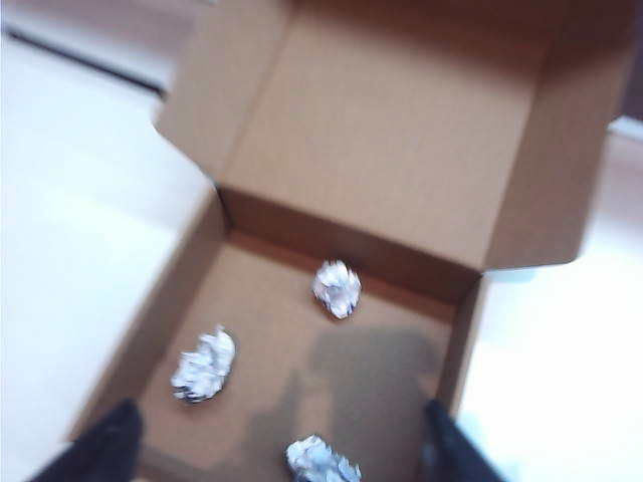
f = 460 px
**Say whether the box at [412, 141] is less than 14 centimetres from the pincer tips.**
No

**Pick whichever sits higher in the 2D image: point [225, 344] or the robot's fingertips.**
Point [225, 344]

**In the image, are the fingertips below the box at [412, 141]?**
Yes

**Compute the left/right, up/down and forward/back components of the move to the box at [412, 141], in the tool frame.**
6.7 centimetres to the right, 3.4 centimetres down and 26.8 centimetres forward

